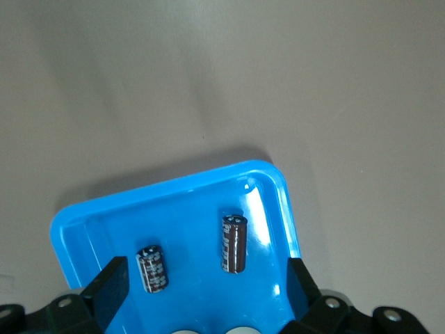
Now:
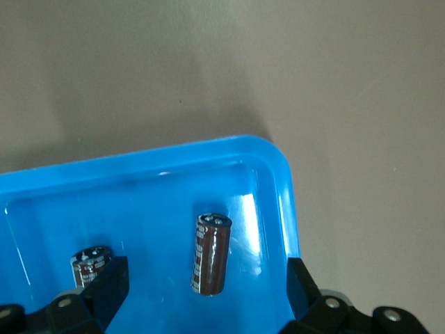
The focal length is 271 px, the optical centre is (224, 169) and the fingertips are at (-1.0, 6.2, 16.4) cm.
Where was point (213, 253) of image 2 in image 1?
[235, 243]
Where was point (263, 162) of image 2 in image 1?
[266, 177]
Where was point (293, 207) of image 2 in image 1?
[290, 206]
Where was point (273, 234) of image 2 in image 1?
[277, 226]
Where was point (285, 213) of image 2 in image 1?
[284, 212]
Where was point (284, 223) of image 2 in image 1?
[284, 219]
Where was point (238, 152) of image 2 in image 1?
[248, 172]
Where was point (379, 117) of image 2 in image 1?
[348, 135]
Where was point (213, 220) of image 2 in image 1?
[234, 220]
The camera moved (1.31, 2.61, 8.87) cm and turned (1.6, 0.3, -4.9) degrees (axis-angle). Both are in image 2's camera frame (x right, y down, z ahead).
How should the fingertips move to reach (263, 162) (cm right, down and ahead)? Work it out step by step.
Match in image 1: (266, 177)
Lens distortion: small
With the camera's turn undone = (266, 177) rotated by (-1.6, -0.3, 4.9) degrees = (263, 188)
Parallax in y = 188 − 162 = 26 px
Pixels from centre = 188 − 169 = 19 px
Depth = (focal length × move down − pixels from centre × move ahead) ÷ parallax = (271 × 2.61 − 19 × 8.87) ÷ 26 = (707.31 − 168.53) ÷ 26 = 538.78 ÷ 26 = 20.7 cm
Right of the camera = (x − centre x) × depth ÷ focal length = (263 − 224) × 20.7 ÷ 271 = 3.0 cm
Down from the camera = (y − centre y) × depth ÷ focal length = (162 − 169) × 20.7 ÷ 271 = -0.5 cm
Offset = (right, down, depth) − fingertips = (3.0, -0.5, 20.7) − (-1.0, 6.2, 16.4) = (4.0, -6.7, 4.3) cm
If I closed now, would that point be between the fingertips? no
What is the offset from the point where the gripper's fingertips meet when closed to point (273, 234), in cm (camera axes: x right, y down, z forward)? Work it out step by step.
Match in image 1: (277, 226)
Lens distortion: small
With the camera's turn undone = (277, 226) rotated by (-1.6, -0.3, 4.9) degrees = (270, 238)
Parallax in y = 238 − 234 = 4 px, too small to triangulate
Depth by eye ≈ 22.6 cm
Right of the camera = (x − centre x) × depth ÷ focal length = (273 − 224) × 22.6 ÷ 271 = 4.1 cm
Down from the camera = (y − centre y) × depth ÷ focal length = (234 − 169) × 22.6 ÷ 271 = 5.4 cm
Offset = (right, down, depth) − fingertips = (4.1, 5.4, 22.6) − (-1.0, 6.2, 16.4) = (5.1, -0.8, 6.2) cm
If I closed now, would that point be between the fingertips? no
